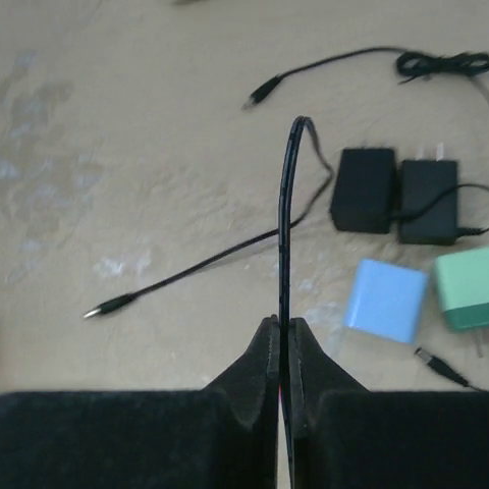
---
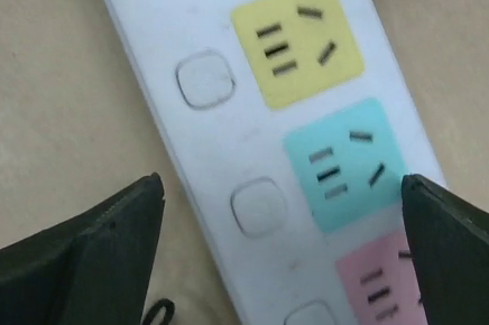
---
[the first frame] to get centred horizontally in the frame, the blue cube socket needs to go left.
